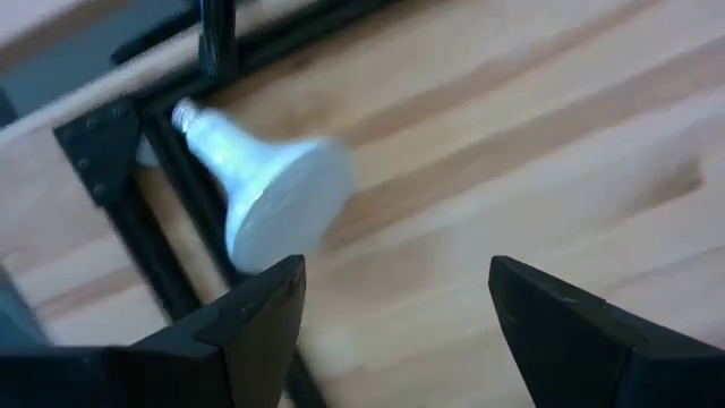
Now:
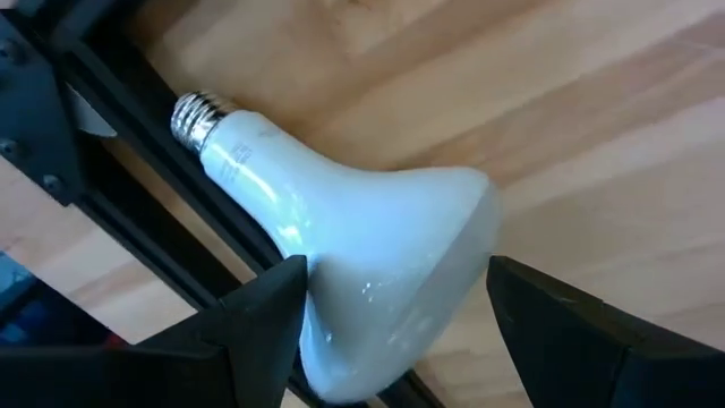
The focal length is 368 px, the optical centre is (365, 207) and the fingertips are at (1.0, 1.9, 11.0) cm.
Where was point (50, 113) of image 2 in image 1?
[123, 146]
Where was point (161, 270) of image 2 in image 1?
[147, 275]
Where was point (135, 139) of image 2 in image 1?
[170, 168]
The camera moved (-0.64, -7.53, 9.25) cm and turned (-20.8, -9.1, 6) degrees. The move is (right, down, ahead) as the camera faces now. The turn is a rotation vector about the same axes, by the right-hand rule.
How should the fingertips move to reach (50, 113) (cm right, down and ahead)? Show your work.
Same point in image 1: (123, 146)
Lens distortion: small
Corrected for the turn = (123, 146) rotated by (20.8, 9.1, -6) degrees = (165, 32)
Parallax in x = 165 − 50 = 115 px
Pixels from centre = 165 − 365 = -200 px
Depth = (focal length × move right − pixels from centre × move ahead) / parallax = (368 × (-0.64) − (-200) × 9.25) / 115 = (-235.52 − (-1850)) / 115 = 1614.48 / 115 = 14.0 cm
Right of the camera ≈ -12.2 cm
Down from the camera ≈ -3.6 cm
From the fingertips = (right, down, depth) − fingertips = (-12.2, -3.6, 14.0) − (1.0, 1.9, 11.0) = (-13.2, -5.5, 3.0) cm
Is that point where the fingertips would close? no
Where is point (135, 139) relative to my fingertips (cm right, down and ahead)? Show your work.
Same point in image 1: (170, 168)
Lens distortion: small
Corrected for the turn = (170, 168) rotated by (20.8, 9.1, -6) degrees = (215, 49)
Parallax in y = 49 − 139 = -90 px
Pixels from centre = 49 − 207 = -158 px
Depth = (focal length × move down − pixels from centre × move ahead) / parallax = (368 × (-7.53) − (-158) × 9.25) / (-90) = (-2771.04 − (-1461.5)) / (-90) = -1309.54 / (-90) = 14.6 cm
Right of the camera = (x − centre x) × depth / focal length = (135 − 365) × 14.6 / 368 = -9.1 cm
Down from the camera = (y − centre y) × depth / focal length = (139 − 207) × 14.6 / 368 = -2.7 cm
From the fingertips = (right, down, depth) − fingertips = (-9.1, -2.7, 14.6) − (1.0, 1.9, 11.0) = (-10.1, -4.6, 3.6) cm
Is that point where the fingertips would close? no
